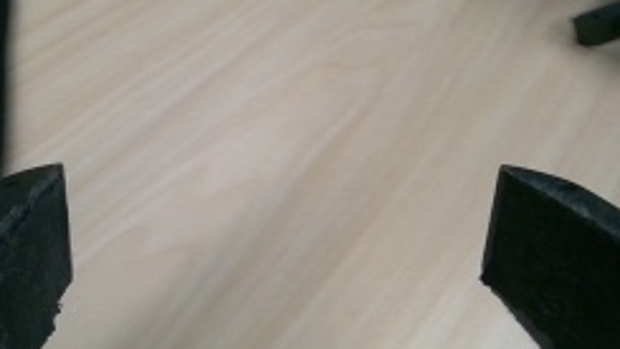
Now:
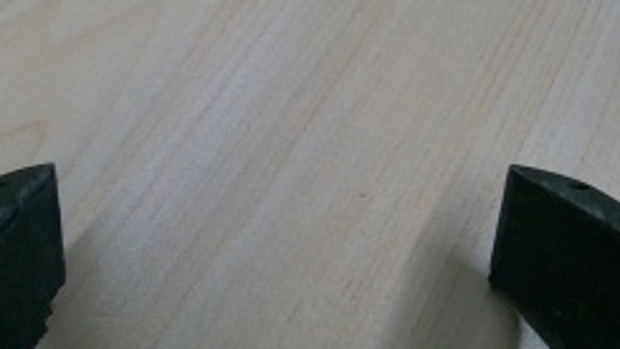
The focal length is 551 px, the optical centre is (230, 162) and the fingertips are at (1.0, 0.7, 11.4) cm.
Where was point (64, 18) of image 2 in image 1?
[208, 181]
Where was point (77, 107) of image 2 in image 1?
[216, 237]
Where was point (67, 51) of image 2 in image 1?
[210, 202]
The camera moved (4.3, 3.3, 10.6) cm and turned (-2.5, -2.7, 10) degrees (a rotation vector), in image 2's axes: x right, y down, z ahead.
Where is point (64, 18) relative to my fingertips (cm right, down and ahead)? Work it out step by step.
Match in image 1: (208, 181)
Lens distortion: small
Corrected for the turn = (208, 181) rotated by (2.5, 2.7, -10) degrees = (235, 158)
Parallax in x = 235 - 64 = 171 px
Pixels from centre = 235 - 230 = 5 px
Depth = (focal length * move right - pixels from centre * move ahead) / parallax = (551 * 4.3 - 5 * 10.6) / 171 = (2369.3 - 53) / 171 = 2316.3 / 171 = 13.5 cm
Right of the camera = (x - centre x) * depth / focal length = (64 - 230) * 13.5 / 551 = -4.1 cm
Down from the camera = (y - centre y) * depth / focal length = (18 - 162) * 13.5 / 551 = -3.5 cm
From the fingertips = (right, down, depth) - fingertips = (-4.1, -3.5, 13.5) - (1.0, 0.7, 11.4) = (-5.1, -4.2, 2.1) cm
Would the fingertips close on that exact spot? no
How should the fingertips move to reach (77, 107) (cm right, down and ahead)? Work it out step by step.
Match in image 1: (216, 237)
Lens distortion: small
Corrected for the turn = (216, 237) rotated by (2.5, 2.7, -10) degrees = (253, 212)
Parallax in x = 253 - 77 = 176 px
Pixels from centre = 253 - 230 = 23 px
Depth = (focal length * move right - pixels from centre * move ahead) / parallax = (551 * 4.3 - 23 * 10.6) / 176 = (2369.3 - 243.8) / 176 = 2125.5 / 176 = 12.1 cm
Right of the camera = (x - centre x) * depth / focal length = (77 - 230) * 12.1 / 551 = -3.4 cm
Down from the camera = (y - centre y) * depth / focal length = (107 - 162) * 12.1 / 551 = -1.2 cm
From the fingertips = (right, down, depth) - fingertips = (-3.4, -1.2, 12.1) - (1.0, 0.7, 11.4) = (-4.4, -1.9, 0.7) cm
Would the fingertips close on that exact spot? maybe
